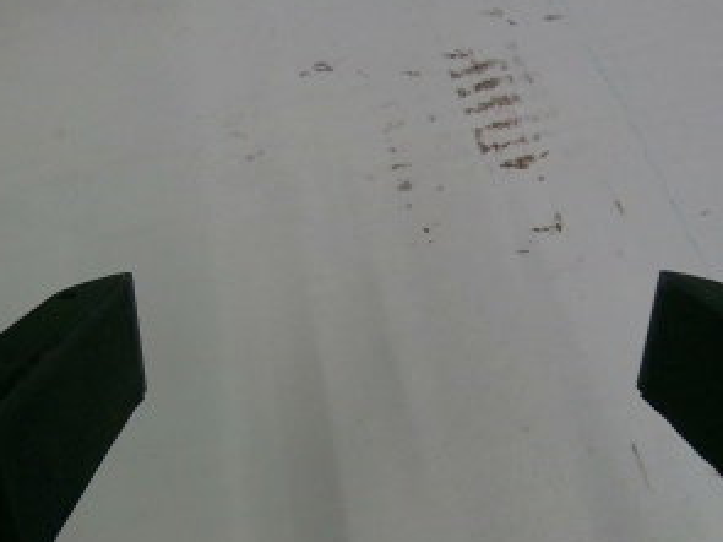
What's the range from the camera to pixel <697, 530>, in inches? Roughly 8 inches
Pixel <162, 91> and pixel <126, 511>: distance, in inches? Roughly 7 inches
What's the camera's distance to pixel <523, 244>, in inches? Roughly 9 inches
